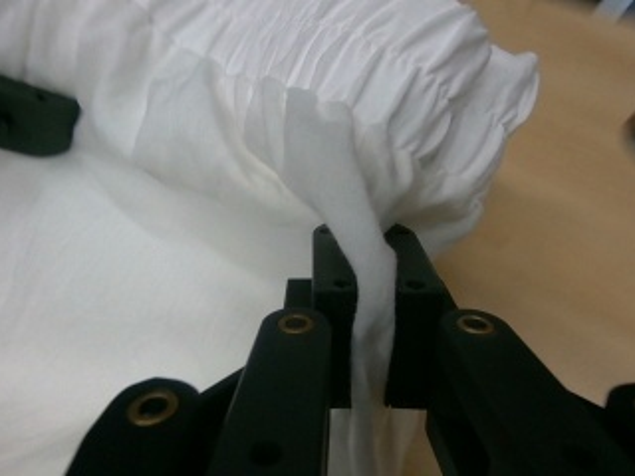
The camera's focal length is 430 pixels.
Operator: What's the range from the camera to the garment located at (294, 88)? A rough figure will do.
Robot: 12 centimeters, roughly.
Operator: Does point (155, 361) lie farther from the camera than point (217, 401)?
Robot: yes
Operator: Which is nearer to us in this shot, point (471, 284) or point (193, 348)?
Robot: Pretty sure it's point (193, 348).
Operator: What's the spatial distance between point (175, 92) and point (193, 348)? A rough figure will do.
Robot: My estimate is 8 centimeters.
Operator: Not the pixel distance, the real one: how far is the garment located at (294, 88) from point (219, 316)? A rough figure will do.
Robot: Estimated: 8 centimeters.
